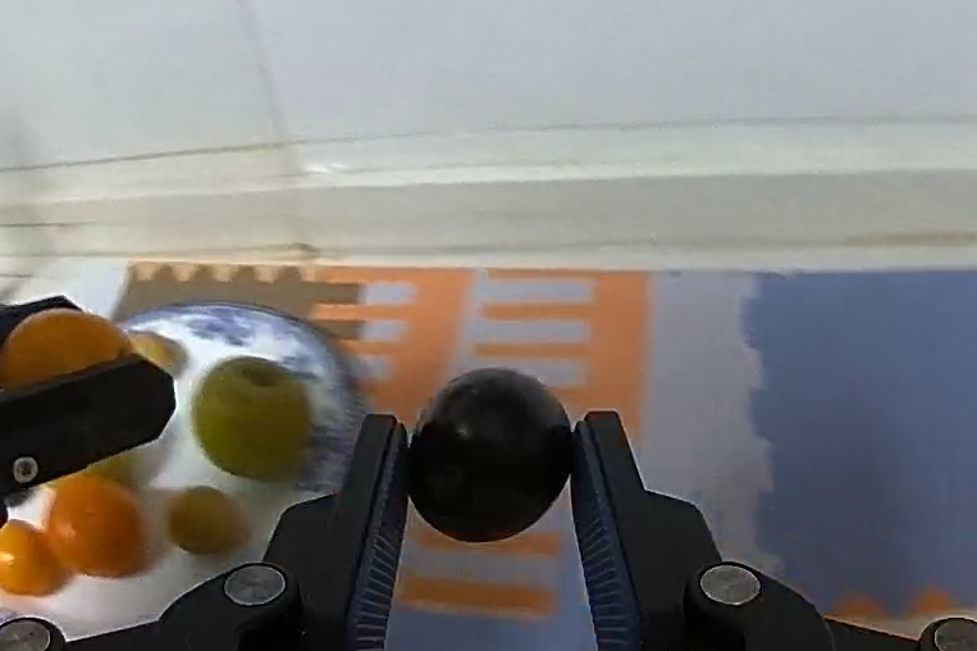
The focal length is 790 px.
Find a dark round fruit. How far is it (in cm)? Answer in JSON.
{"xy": [487, 465], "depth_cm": 11.3}
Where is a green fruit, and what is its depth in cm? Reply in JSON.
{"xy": [252, 414], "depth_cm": 28.3}
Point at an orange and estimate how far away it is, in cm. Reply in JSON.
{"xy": [95, 524], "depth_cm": 25.5}
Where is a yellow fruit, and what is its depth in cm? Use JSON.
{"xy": [202, 518], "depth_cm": 26.7}
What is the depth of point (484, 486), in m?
0.114
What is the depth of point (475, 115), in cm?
39.1
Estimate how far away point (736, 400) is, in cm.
30.2
